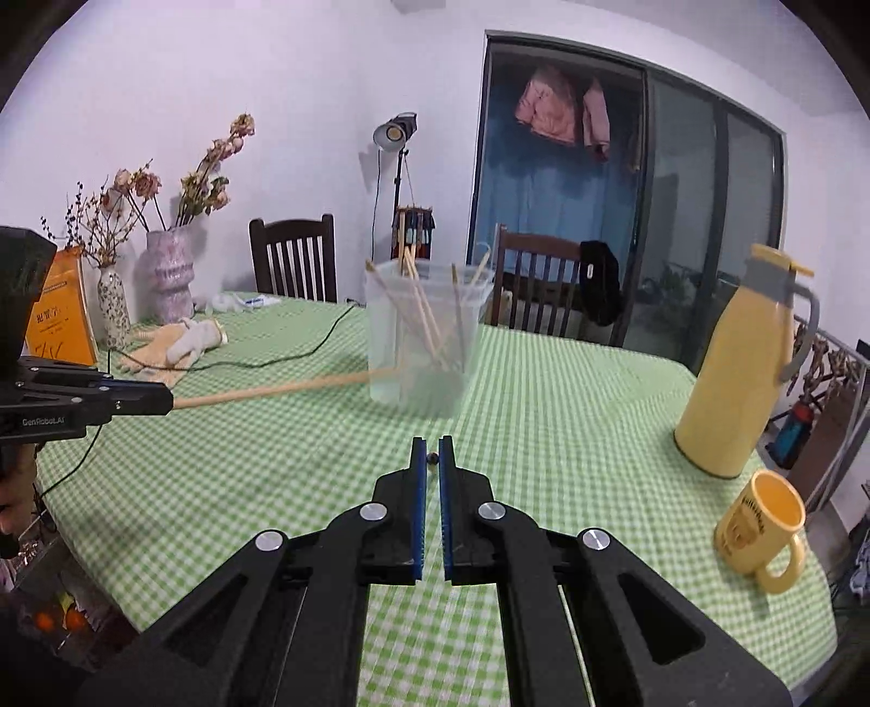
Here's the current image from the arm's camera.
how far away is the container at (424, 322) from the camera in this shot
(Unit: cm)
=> 38.5 centimeters.
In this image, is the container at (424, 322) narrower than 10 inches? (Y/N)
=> Y.
